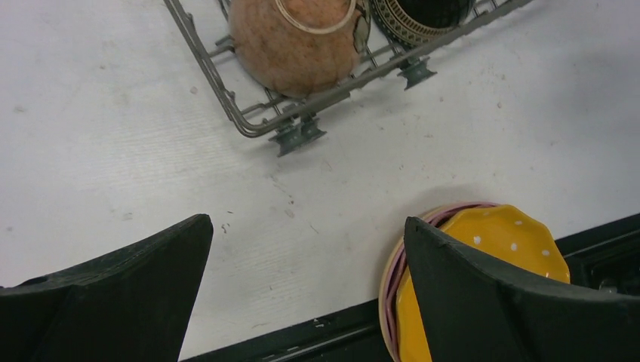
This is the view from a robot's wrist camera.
Which side of the image centre is crowded by the yellow white-dotted plate at (496, 229), right or left?
(A) left (B) right
Answer: B
Suppose the planner mirrors the frame horizontally. Which side, right or left, holds the yellow white-dotted plate at (496, 229)?
(A) left (B) right
Answer: A
